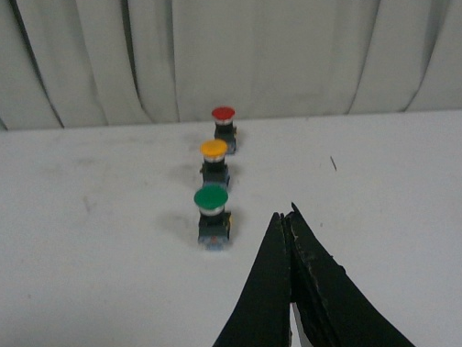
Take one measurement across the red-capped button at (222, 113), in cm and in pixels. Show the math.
True size ~ 3.7 cm
Edge pixels: (212, 113), (235, 113)
Size in pixels = 235 - 212 = 23 px
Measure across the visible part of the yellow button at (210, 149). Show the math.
True size ~ 3.6 cm
Edge pixels: (200, 149), (226, 149)
Size in pixels = 226 - 200 = 26 px
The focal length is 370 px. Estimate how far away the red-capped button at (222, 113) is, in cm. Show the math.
Distance = focal length * true size / size in pixels = 370 * 3.7 / 23 = 59.5 cm
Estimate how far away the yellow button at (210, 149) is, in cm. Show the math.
Distance = focal length * true size / size in pixels = 370 * 3.6 / 26 = 51.2 cm
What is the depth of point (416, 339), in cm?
33.4
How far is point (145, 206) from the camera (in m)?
0.506
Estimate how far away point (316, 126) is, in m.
0.688
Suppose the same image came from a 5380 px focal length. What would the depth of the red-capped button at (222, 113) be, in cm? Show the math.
Distance = focal length * true size / size in pixels = 5380 * 3.7 / 23 = 865.5 cm
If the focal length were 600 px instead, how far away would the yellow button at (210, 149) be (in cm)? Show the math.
Distance = focal length * true size / size in pixels = 600 * 3.6 / 26 = 83.1 cm
